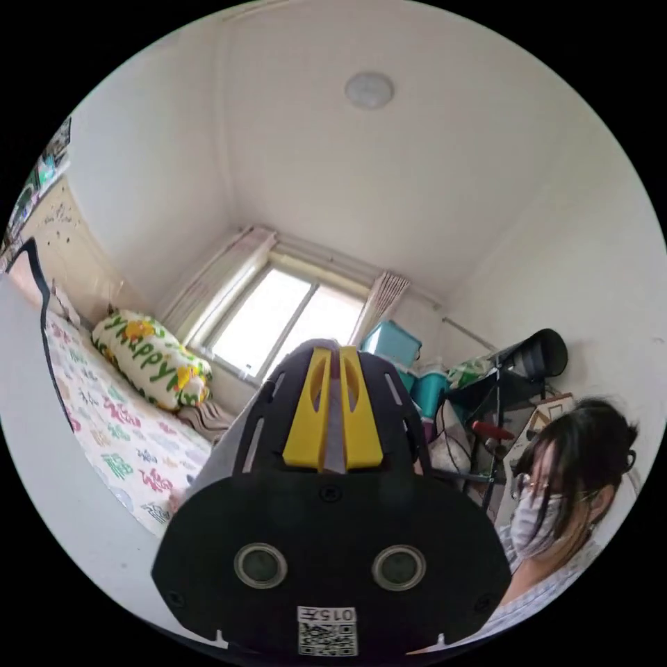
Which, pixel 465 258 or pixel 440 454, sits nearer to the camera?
pixel 440 454

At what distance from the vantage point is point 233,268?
216.3cm

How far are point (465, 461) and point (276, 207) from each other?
320.9 cm

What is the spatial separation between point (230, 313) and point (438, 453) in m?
2.48

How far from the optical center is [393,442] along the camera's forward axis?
0.07m

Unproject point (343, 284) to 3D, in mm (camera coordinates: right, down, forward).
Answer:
(81, -723, 2543)

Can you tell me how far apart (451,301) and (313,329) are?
188.1 cm

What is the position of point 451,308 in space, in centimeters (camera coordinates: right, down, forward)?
(151.5, -40.9, 233.0)

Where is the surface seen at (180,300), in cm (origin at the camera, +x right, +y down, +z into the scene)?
(-182.1, -44.5, 180.7)

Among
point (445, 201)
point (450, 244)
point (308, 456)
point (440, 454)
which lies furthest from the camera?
point (450, 244)

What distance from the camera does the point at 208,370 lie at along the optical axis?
1.48m

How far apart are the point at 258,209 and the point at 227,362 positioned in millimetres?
2177

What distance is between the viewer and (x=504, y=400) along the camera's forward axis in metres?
0.62

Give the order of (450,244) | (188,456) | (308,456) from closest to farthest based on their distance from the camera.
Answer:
(308,456), (188,456), (450,244)

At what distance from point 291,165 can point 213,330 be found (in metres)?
2.13

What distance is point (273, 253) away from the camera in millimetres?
2584

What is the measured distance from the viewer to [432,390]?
1257 mm

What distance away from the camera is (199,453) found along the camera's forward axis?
31.74 inches

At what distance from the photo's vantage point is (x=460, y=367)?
3.377ft

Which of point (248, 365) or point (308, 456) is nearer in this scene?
point (308, 456)

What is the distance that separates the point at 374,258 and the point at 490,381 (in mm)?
2171

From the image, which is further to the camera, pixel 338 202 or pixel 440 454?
pixel 338 202

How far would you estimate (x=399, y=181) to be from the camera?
1524 millimetres
